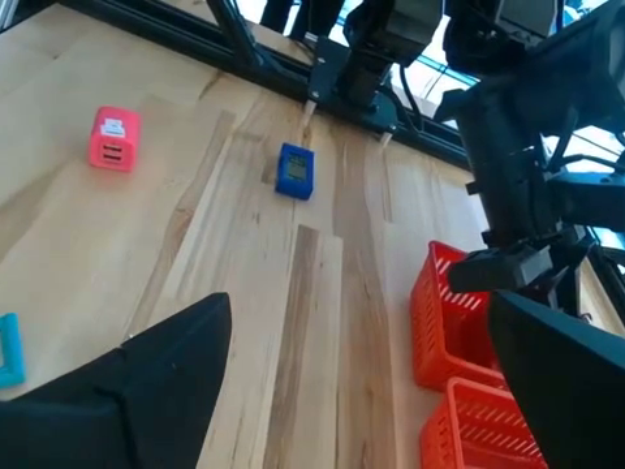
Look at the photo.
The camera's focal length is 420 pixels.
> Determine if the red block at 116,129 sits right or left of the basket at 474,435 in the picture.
Left.
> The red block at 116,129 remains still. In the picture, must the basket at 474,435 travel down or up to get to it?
Up.
